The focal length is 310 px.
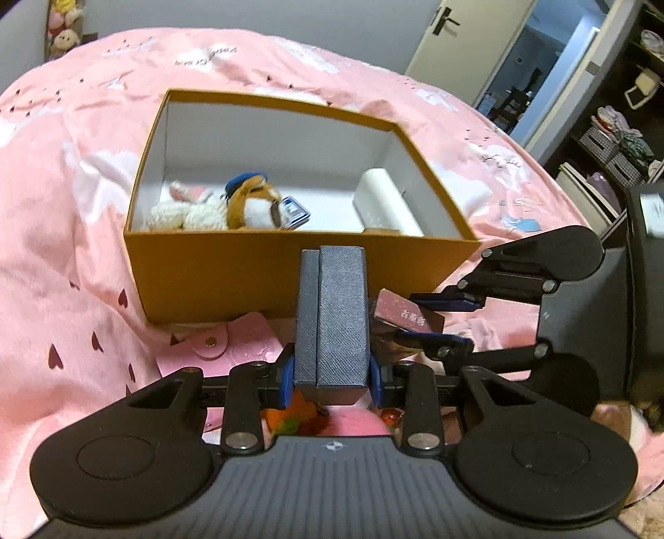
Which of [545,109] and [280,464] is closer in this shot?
[280,464]

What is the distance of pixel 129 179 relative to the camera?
262 mm

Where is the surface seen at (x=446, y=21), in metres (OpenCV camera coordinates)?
(0.818, -1.848, 1.554)

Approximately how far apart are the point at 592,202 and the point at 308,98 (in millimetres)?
2020

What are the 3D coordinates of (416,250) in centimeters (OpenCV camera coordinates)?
(6.9, -2.2, 25.2)

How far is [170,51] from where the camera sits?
22.21 inches

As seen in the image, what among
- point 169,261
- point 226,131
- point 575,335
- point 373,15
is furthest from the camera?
point 373,15

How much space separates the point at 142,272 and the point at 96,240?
0.098 metres

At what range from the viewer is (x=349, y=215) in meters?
0.406

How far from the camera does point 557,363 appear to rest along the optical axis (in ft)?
0.399

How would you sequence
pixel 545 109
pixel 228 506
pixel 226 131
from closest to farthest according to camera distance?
pixel 228 506 < pixel 226 131 < pixel 545 109

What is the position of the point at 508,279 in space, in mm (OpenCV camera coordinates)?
(105, 2, 164)

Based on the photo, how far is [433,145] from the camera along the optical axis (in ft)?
1.499

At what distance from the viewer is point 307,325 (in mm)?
141

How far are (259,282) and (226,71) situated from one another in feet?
2.129

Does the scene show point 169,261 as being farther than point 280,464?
Yes

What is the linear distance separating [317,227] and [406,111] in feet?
0.982

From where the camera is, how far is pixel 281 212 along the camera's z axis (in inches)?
11.07

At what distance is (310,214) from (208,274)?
19.8 cm

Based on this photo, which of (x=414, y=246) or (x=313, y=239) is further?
(x=414, y=246)

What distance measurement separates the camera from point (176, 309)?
0.744ft

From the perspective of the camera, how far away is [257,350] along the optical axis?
0.800ft

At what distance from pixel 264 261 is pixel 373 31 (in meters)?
2.252
